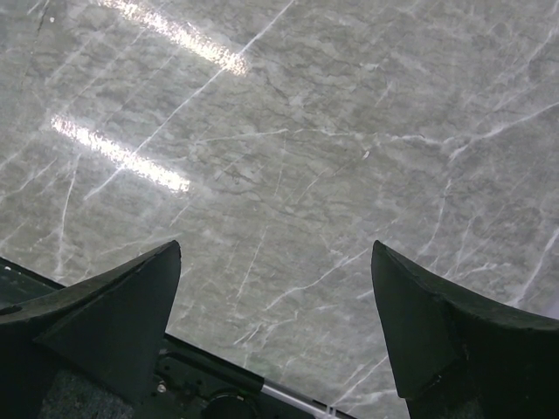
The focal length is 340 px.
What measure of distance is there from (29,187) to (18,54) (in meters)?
0.131

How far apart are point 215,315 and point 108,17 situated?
12.66 inches

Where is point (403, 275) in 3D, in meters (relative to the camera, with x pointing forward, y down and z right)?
(0.107, 0.021, 0.037)

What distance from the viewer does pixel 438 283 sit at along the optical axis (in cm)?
9.7

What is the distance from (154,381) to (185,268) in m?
0.142

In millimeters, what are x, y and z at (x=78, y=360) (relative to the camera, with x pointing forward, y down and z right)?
(77, 35, -47)

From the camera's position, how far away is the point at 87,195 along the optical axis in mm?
359

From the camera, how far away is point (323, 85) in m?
0.333

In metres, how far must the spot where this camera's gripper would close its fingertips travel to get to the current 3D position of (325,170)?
0.214

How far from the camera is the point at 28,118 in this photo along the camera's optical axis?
0.343 metres

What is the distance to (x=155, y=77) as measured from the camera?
33.3 cm

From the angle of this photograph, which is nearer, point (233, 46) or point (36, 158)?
point (233, 46)

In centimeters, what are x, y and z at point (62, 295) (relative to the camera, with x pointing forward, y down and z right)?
(8.9, 2.3, -5.8)

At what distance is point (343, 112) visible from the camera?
0.338 metres

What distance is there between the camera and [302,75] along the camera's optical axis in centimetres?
33.1

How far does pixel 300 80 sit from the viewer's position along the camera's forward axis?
33.2 cm

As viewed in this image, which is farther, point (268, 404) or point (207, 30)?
point (268, 404)

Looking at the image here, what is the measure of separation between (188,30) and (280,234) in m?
0.219

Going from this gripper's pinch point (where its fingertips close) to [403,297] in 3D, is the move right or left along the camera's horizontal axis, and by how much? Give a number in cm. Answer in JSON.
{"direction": "right", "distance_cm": 4.2}

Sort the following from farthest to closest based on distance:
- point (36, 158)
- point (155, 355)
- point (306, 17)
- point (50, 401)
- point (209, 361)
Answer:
point (209, 361) → point (36, 158) → point (306, 17) → point (155, 355) → point (50, 401)

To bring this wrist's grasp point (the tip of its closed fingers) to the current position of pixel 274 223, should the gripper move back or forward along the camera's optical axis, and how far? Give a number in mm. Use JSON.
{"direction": "forward", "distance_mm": 214}

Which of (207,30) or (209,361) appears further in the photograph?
(209,361)

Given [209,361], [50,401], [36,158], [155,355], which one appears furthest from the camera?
[209,361]

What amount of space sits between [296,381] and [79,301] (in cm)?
37.2

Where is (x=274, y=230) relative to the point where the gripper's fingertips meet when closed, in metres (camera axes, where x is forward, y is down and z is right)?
(0.215, 0.005, -0.007)

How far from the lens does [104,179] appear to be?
0.355 metres

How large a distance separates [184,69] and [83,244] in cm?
21.7
